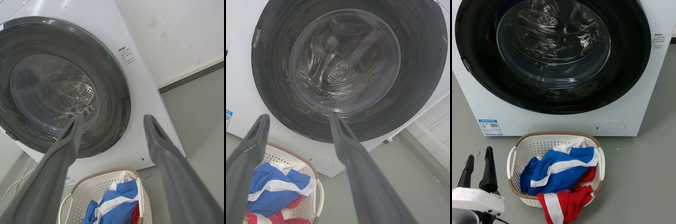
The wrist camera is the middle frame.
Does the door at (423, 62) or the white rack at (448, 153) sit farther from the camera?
The white rack is more distant.
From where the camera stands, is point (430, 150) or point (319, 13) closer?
It's point (319, 13).
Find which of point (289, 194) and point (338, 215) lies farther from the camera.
That would be point (338, 215).
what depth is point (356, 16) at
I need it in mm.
Around 377 mm.
